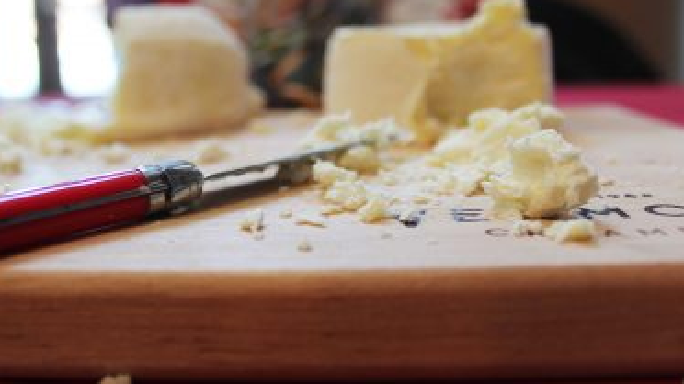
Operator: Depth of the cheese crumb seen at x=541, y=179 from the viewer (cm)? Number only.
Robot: 32.0
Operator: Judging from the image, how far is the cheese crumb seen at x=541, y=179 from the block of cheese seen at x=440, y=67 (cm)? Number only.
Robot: 13.0
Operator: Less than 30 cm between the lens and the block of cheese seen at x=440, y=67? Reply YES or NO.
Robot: NO.
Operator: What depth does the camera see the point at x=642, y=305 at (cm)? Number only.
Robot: 29.1
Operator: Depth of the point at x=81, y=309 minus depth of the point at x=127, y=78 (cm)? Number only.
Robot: -17.4
